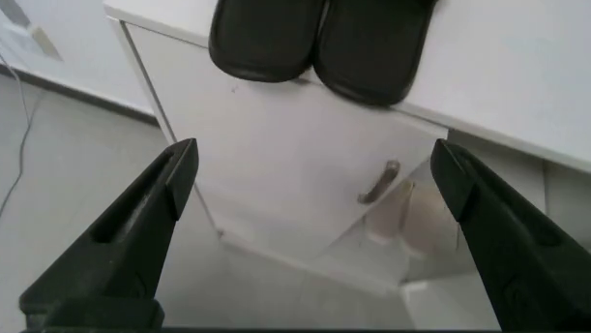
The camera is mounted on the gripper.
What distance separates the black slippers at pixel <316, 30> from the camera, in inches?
about 9.3 inches
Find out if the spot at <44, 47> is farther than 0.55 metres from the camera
yes
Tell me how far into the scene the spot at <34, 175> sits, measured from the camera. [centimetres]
about 98.3 centimetres
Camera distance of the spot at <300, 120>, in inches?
about 11.5 inches
